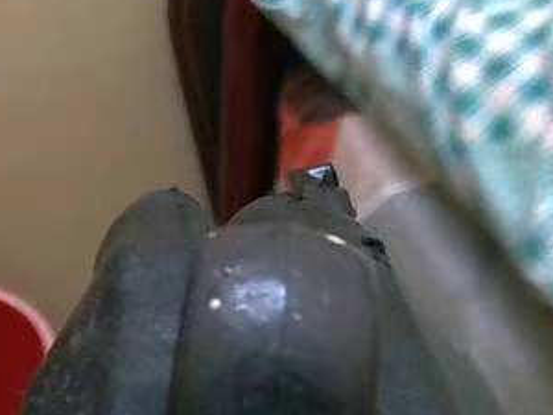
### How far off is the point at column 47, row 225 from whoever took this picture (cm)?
Estimated at 87.8cm.

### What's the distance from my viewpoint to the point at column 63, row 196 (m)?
The camera is 0.860m from the point at column 63, row 196.

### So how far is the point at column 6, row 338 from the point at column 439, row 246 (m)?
Around 0.536m, point to point.

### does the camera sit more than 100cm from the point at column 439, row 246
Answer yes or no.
No

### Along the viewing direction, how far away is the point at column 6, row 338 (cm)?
81.4cm from the camera.

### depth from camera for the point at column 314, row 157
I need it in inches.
The camera is 24.6in from the point at column 314, row 157.

